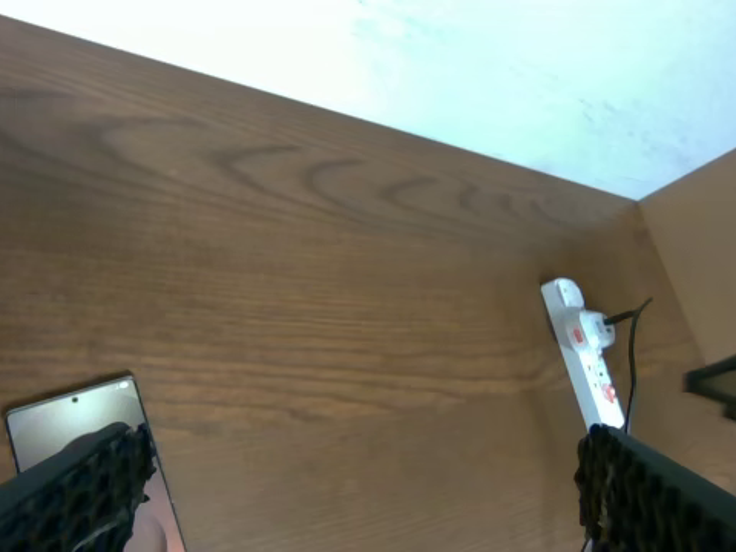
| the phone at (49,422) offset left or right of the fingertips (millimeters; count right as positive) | -199 |
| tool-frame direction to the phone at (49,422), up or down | down |
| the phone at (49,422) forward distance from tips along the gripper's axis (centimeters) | 16.7 |
